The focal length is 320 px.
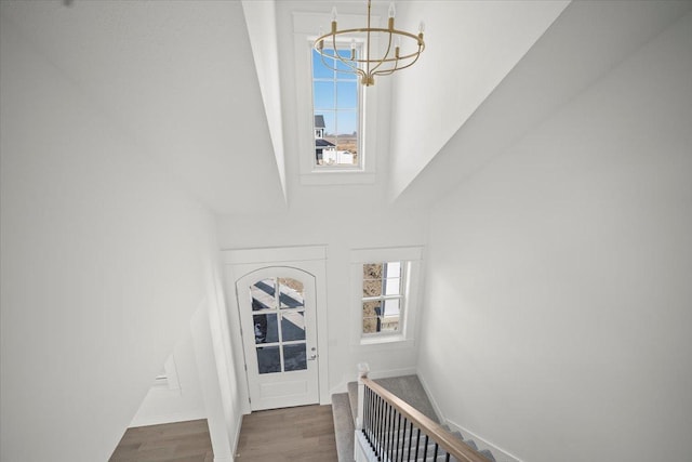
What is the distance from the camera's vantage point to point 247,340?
3.96m

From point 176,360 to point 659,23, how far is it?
5007 mm

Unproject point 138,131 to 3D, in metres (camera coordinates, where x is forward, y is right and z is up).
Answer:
(1.70, -1.10, 0.53)

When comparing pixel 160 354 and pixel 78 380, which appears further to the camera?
pixel 160 354

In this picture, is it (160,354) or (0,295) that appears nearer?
(0,295)

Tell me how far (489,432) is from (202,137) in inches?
127

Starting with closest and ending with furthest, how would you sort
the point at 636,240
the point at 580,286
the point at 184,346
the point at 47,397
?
the point at 47,397 < the point at 636,240 < the point at 580,286 < the point at 184,346

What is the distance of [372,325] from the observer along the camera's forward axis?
14.4 ft

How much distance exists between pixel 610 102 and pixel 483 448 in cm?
288

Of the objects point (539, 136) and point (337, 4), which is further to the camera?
point (337, 4)

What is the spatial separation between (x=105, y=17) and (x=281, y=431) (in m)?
4.29

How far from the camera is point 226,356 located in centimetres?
362

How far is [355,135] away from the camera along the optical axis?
11.0 ft

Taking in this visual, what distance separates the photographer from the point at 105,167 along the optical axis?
1.53 m

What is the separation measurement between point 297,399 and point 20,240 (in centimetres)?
394

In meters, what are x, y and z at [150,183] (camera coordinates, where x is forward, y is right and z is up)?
(1.94, -1.19, 0.29)

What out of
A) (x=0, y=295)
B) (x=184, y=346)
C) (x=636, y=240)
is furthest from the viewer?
(x=184, y=346)

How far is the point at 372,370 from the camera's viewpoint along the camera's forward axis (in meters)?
4.39

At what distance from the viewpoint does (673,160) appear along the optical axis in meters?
1.36

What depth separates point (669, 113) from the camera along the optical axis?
4.48 ft

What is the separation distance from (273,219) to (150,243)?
1685 millimetres

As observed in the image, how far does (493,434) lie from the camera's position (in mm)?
2711

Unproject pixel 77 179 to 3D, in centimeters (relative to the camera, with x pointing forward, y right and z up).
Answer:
(135, -114, 22)
